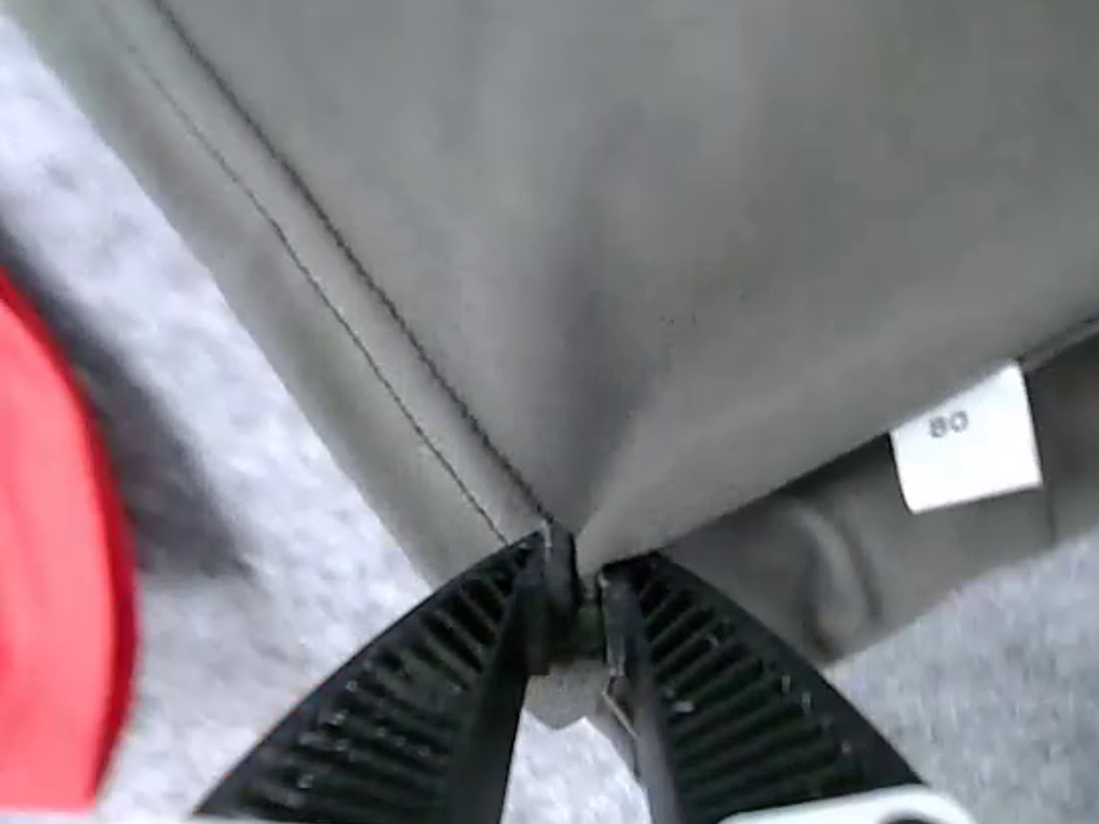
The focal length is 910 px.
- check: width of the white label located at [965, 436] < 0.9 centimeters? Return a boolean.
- False
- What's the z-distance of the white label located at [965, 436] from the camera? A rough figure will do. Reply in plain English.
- From the viewpoint of this photo, the white label located at [965, 436] is 14 centimeters away.
